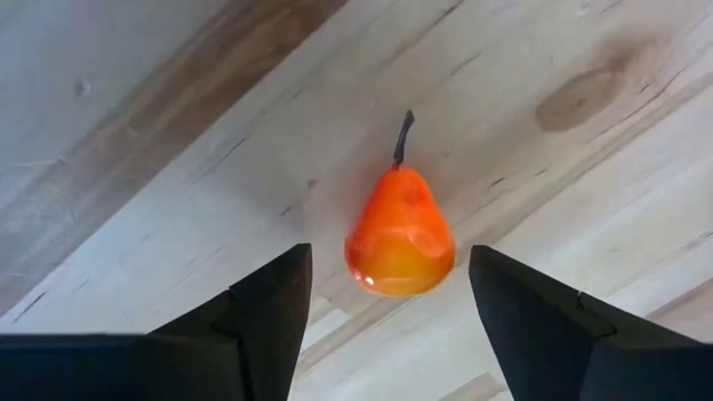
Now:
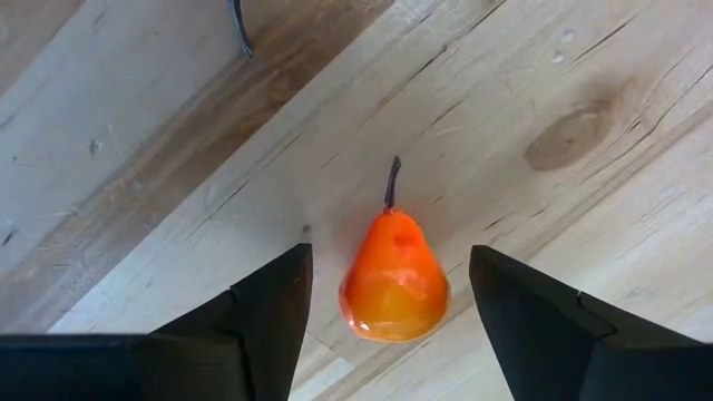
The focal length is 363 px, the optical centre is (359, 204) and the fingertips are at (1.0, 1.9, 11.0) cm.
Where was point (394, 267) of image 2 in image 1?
[401, 224]
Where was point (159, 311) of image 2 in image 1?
[156, 266]
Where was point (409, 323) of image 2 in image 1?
[414, 280]
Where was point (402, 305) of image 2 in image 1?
[408, 262]
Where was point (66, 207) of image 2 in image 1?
[52, 155]
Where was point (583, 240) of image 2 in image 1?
[578, 200]
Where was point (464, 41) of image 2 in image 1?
out of view
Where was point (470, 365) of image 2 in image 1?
[459, 315]
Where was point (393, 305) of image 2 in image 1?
[399, 262]
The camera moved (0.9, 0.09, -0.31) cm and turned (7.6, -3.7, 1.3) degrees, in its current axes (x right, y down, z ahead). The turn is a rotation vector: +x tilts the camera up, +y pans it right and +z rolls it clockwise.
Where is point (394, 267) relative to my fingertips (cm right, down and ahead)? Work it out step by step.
Same point in image 1: (401, 224)
Lens distortion: small
Corrected for the turn = (401, 224) rotated by (-7.6, 3.7, -1.3) degrees = (427, 272)
Parallax in x = 427 - 394 = 33 px
Pixels from centre = 427 - 359 = 68 px
Depth = (focal length * move right - pixels from centre * move ahead) / parallax = (363 * 0.9 - 68 * (-0.31)) / 33 = (326.7 - (-21.08)) / 33 = 347.78 / 33 = 10.5 cm
Right of the camera = (x - centre x) * depth / focal length = (394 - 359) * 10.5 / 363 = 1.0 cm
Down from the camera = (y - centre y) * depth / focal length = (267 - 204) * 10.5 / 363 = 1.8 cm
From the fingertips = (right, down, depth) - fingertips = (1.0, 1.8, 10.5) - (1.0, 1.9, 11.0) = (0.0, -0.1, -0.5) cm
Is that point where the fingertips would close? yes
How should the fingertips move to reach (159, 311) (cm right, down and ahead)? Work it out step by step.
Same point in image 1: (156, 266)
Lens distortion: small
Corrected for the turn = (156, 266) rotated by (-7.6, 3.7, -1.3) degrees = (182, 318)
Parallax in x = 182 - 159 = 23 px
Pixels from centre = 182 - 359 = -177 px
Depth = (focal length * move right - pixels from centre * move ahead) / parallax = (363 * 0.9 - (-177) * (-0.31)) / 23 = (326.7 - 54.87) / 23 = 271.83 / 23 = 11.8 cm
Right of the camera = (x - centre x) * depth / focal length = (159 - 359) * 11.8 / 363 = -6.5 cm
Down from the camera = (y - centre y) * depth / focal length = (311 - 204) * 11.8 / 363 = 3.5 cm
From the fingertips = (right, down, depth) - fingertips = (-6.5, 3.5, 11.8) - (1.0, 1.9, 11.0) = (-7.5, 1.6, 0.8) cm
Is that point where the fingertips would close? no
